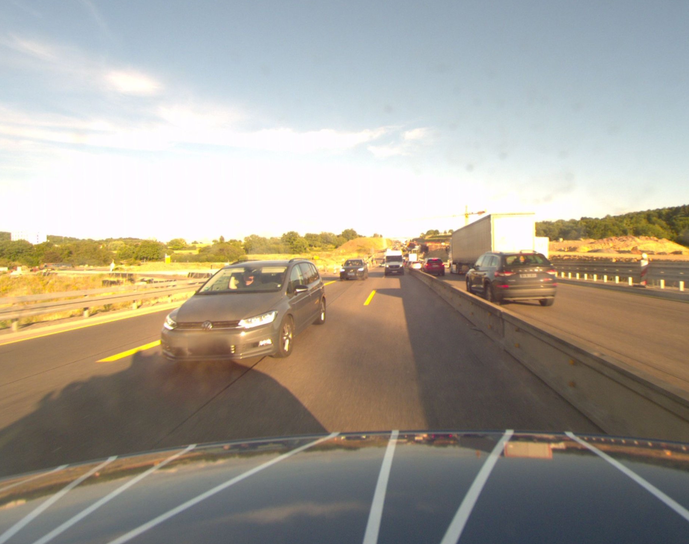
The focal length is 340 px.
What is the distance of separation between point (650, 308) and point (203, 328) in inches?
443

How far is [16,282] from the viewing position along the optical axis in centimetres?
7413

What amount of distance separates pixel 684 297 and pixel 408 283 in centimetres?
1386

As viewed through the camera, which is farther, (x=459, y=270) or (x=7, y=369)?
(x=459, y=270)

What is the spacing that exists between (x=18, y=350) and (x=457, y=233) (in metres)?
27.0

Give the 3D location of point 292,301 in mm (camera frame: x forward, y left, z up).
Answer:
(6253, 856, -512)

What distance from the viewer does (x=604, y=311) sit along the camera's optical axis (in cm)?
841

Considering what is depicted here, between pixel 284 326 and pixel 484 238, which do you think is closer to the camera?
pixel 284 326

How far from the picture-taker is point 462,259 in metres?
27.3

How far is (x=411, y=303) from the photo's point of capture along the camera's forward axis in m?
12.2

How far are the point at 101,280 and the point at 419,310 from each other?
64.9 metres

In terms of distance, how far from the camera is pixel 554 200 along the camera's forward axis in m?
16.0

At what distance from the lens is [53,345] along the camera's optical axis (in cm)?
886

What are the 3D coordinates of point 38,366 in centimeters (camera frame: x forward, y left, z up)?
(705, 535, -167)

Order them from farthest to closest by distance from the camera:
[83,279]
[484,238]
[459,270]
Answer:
[83,279] > [459,270] > [484,238]

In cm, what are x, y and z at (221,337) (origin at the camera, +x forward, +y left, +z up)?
(500, 163, -89)

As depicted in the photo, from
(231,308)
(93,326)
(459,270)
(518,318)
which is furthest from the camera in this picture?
(459,270)

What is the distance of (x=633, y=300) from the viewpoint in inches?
392

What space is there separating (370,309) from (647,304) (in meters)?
8.61

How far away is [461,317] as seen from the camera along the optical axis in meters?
8.41

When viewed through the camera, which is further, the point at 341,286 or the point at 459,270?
the point at 459,270

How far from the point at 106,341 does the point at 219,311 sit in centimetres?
505

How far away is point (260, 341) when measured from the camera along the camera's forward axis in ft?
16.7
